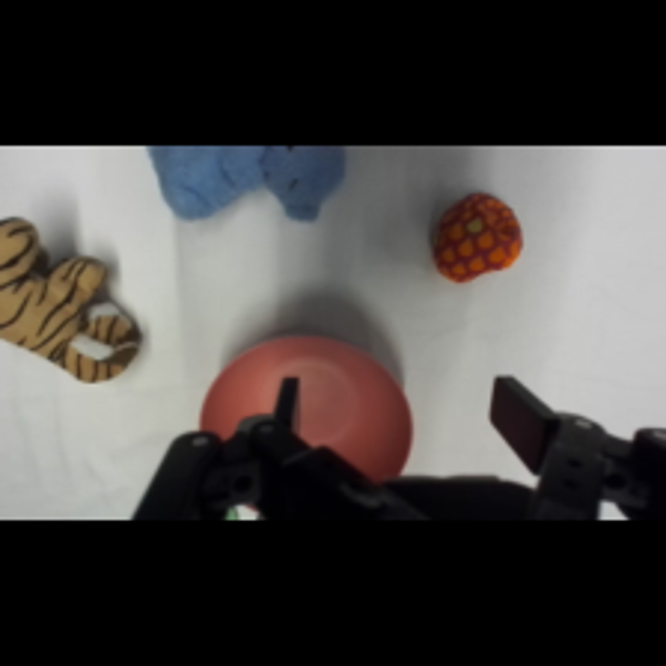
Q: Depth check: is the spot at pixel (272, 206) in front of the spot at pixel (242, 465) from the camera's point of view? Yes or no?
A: No
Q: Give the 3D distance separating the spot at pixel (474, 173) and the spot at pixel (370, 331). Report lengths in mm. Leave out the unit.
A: 156
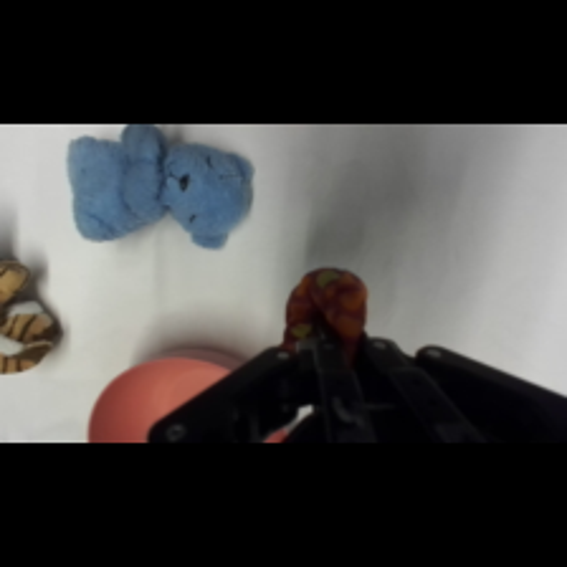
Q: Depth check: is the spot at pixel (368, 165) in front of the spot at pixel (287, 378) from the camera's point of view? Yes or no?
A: No
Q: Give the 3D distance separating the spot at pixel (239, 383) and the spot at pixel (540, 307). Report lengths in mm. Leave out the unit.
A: 291
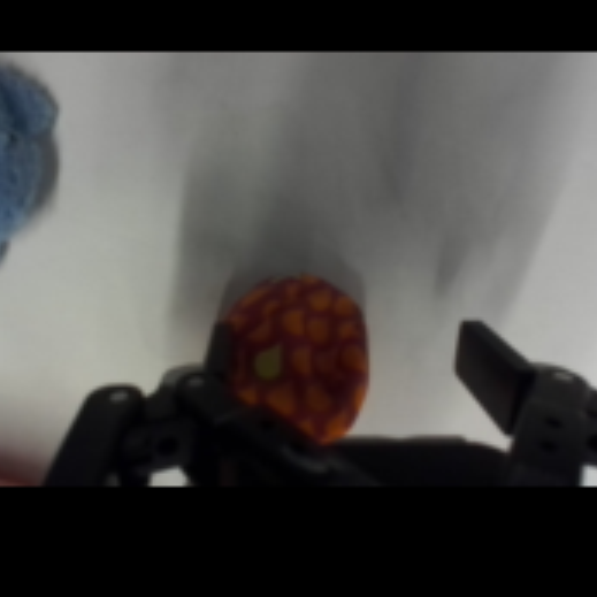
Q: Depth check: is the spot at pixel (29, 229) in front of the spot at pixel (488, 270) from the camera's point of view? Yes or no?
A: Yes
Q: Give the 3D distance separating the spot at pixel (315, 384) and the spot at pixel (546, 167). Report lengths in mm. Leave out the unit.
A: 134
